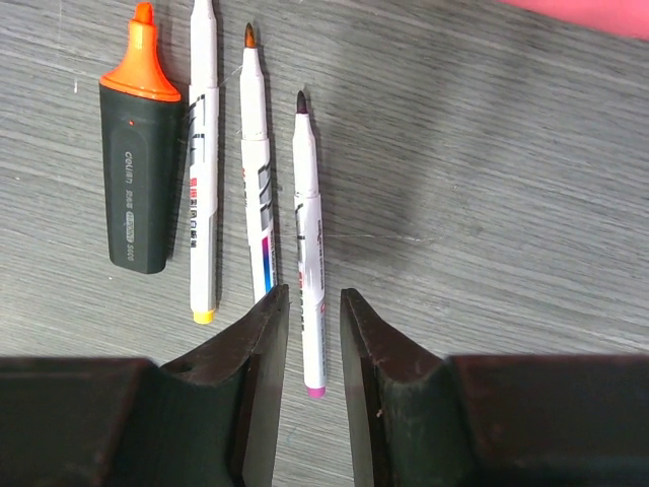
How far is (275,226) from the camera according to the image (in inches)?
6.38

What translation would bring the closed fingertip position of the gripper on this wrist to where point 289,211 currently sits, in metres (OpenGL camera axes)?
(-0.010, 0.032, -0.009)

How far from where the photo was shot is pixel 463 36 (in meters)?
0.12

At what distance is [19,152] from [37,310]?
83 mm

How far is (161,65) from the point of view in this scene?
0.14 meters

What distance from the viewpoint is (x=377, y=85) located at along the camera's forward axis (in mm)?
134

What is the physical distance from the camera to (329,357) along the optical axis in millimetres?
188

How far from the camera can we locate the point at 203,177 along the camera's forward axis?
14.7cm

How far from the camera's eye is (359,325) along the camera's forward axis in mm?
102

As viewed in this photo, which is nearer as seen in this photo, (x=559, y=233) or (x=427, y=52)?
(x=427, y=52)

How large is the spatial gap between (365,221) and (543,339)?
93 millimetres

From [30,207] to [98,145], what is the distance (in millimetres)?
48

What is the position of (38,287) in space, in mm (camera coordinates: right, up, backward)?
(-138, -19, -193)

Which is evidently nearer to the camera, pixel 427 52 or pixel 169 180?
pixel 427 52

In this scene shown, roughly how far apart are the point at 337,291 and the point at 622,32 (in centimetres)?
12.4

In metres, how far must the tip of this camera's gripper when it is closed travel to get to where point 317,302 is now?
0.02

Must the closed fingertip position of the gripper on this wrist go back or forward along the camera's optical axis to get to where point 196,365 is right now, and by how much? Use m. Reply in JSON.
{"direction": "back", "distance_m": 0.074}

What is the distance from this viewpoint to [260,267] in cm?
16.0

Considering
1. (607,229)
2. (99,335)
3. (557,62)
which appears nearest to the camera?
(557,62)

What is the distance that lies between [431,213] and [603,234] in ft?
0.21

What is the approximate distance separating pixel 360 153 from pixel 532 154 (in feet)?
0.20

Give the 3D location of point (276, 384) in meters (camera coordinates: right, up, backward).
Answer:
(-0.012, -0.038, -0.111)

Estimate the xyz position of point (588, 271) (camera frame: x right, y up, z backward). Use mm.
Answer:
(105, -9, -153)

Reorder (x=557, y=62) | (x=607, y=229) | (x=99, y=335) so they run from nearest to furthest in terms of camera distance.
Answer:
1. (x=557, y=62)
2. (x=607, y=229)
3. (x=99, y=335)

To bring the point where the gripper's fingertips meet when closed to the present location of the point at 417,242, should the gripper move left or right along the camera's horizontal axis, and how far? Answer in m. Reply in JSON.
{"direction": "right", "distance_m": 0.041}

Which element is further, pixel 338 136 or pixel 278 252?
pixel 278 252

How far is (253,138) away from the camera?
137 millimetres
